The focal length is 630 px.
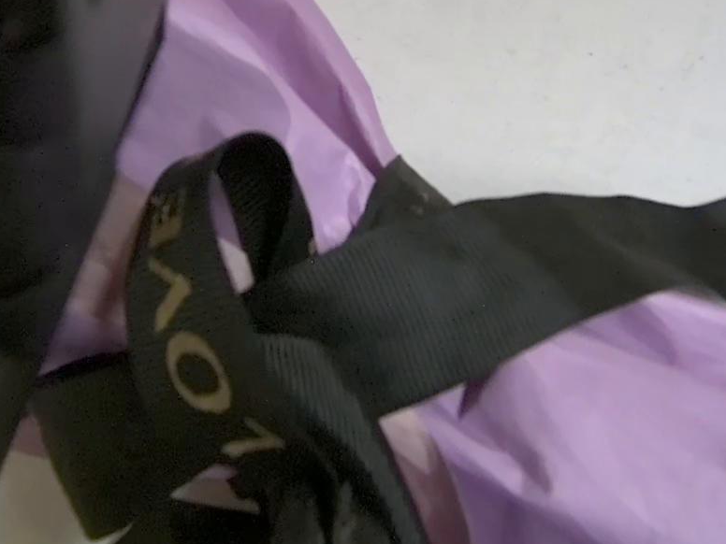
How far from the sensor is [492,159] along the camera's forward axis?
0.557 feet

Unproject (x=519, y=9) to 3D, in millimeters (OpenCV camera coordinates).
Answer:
(49, -76, 186)

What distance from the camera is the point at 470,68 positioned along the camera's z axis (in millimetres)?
180

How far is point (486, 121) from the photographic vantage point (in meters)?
0.174

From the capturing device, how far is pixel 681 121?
170 mm

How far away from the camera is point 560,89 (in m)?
0.176

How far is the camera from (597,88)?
0.175 m

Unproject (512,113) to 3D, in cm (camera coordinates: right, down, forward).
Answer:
(4.2, -4.2, 17.4)

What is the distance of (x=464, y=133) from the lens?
0.568 ft

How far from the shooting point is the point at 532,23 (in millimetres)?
184

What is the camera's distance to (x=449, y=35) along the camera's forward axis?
0.185 meters
